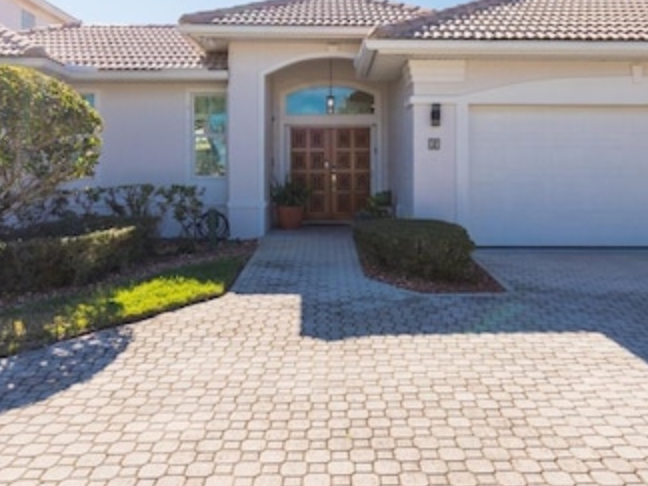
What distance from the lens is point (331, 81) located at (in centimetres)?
1361

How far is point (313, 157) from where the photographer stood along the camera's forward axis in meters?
14.2

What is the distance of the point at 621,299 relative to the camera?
7.14 meters

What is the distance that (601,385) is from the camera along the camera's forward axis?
15.3 ft

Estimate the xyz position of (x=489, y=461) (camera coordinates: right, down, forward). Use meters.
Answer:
(1.01, 1.30, 3.59)

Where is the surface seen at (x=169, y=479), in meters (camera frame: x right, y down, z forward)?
(-0.89, 1.33, 3.45)

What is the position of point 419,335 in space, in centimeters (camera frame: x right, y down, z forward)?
(98, 90, 589)

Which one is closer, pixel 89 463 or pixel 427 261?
pixel 89 463

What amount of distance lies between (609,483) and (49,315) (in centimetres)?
570

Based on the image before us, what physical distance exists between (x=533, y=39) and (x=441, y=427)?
7.45 metres

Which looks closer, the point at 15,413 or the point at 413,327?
the point at 15,413

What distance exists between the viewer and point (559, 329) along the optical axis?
19.8 ft

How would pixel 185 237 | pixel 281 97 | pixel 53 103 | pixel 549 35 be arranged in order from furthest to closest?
1. pixel 281 97
2. pixel 185 237
3. pixel 549 35
4. pixel 53 103

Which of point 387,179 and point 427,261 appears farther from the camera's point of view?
point 387,179

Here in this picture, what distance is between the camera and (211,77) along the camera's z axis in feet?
38.0

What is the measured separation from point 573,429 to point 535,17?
28.0 feet

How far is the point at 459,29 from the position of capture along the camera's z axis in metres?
9.48

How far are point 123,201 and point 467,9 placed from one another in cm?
820

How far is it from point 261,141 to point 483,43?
4.94 meters

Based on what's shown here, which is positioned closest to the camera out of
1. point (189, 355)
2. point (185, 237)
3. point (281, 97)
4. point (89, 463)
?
point (89, 463)

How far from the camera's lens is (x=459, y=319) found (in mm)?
6371

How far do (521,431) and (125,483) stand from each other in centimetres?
253

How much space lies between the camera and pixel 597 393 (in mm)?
4523
